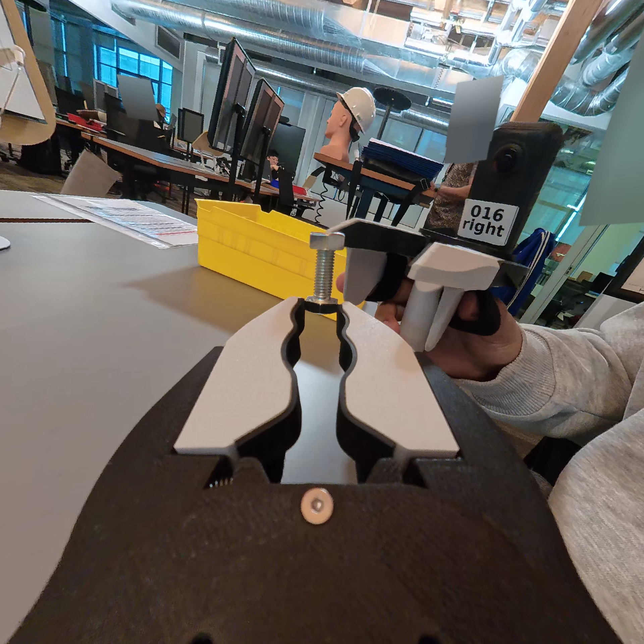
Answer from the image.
Prompt: Determine the distance from the nut seen at (319, 306) to the shiny threaded metal bolt seen at (324, 268). [millimeters] Leave out the unit.
Response: 19

Prompt: how far away is the spot at (28, 596) from the camera in this shot
[millimeters] Leave out the unit.
Response: 107

Prompt: How much more remote from the camera is the spot at (597, 280) than the spot at (484, 590)? [millimeters] Leave out the unit.
Response: 4251

